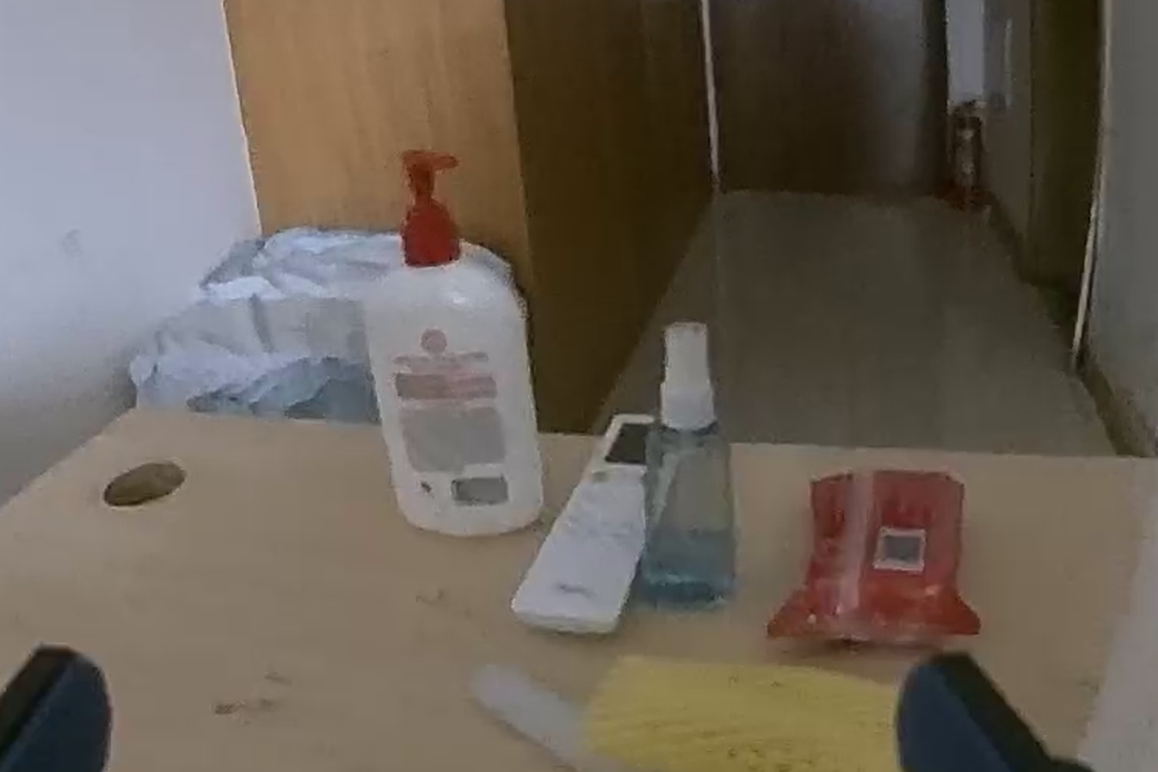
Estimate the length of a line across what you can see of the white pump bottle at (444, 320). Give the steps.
Physical span ≈ 19.5 cm
Opposite edges: (425, 151), (469, 537)
Apparent span = √((469 − 425)² + (537 − 151)²) = 388 px
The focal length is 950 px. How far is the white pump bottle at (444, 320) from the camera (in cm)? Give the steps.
Depth = focal length × physical span / apparent span = 950 × 19.5 / 388 = 47.7 cm
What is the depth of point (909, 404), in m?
2.07
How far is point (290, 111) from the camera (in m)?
1.75
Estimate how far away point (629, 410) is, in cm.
222.4
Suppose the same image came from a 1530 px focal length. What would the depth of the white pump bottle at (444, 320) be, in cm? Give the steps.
Depth = focal length × physical span / apparent span = 1530 × 19.5 / 388 = 76.9 cm
